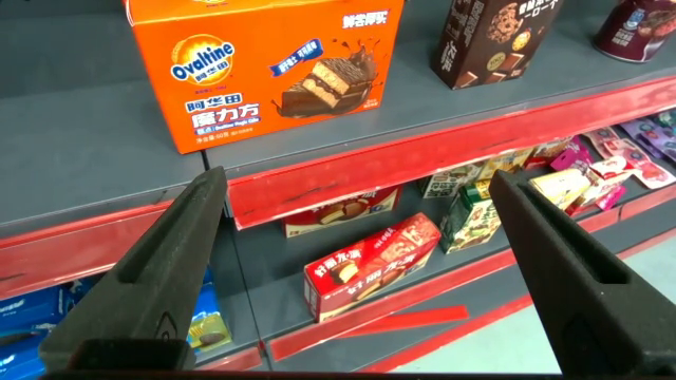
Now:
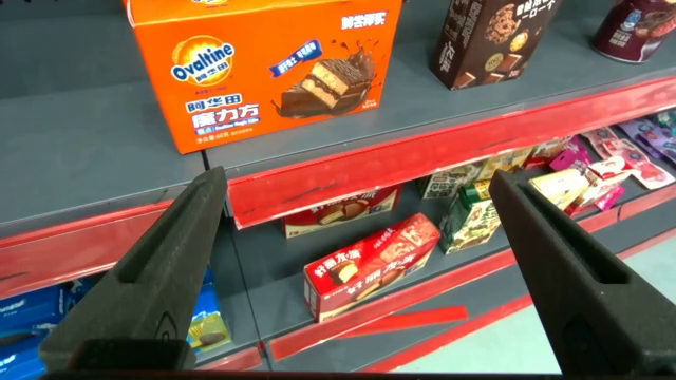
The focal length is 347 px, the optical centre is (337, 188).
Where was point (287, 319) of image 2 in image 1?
[287, 319]
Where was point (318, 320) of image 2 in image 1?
[318, 320]
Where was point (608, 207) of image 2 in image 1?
[609, 207]
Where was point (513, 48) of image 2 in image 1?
[516, 47]
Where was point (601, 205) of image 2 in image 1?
[602, 205]
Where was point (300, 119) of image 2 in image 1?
[300, 119]
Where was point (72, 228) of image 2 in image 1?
[71, 229]
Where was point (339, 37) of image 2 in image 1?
[340, 36]
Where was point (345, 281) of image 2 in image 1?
[346, 281]
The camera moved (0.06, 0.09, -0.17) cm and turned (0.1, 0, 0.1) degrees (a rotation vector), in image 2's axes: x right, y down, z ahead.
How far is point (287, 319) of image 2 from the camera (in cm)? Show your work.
In image 1: (287, 319)
Lens distortion: small
Without the rotation = (287, 319) rotated by (-0.1, 0, -0.1) degrees = (287, 320)
Shift in y = 320 − 319 = 1 px, too small to triangulate
Depth ≈ 56.8 cm
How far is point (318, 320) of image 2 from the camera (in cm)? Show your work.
In image 1: (318, 320)
Lens distortion: small
Without the rotation = (318, 320) rotated by (-0.1, 0, -0.1) degrees = (318, 321)
Shift in y = 321 − 320 = 1 px, too small to triangulate
Depth ≈ 55.8 cm
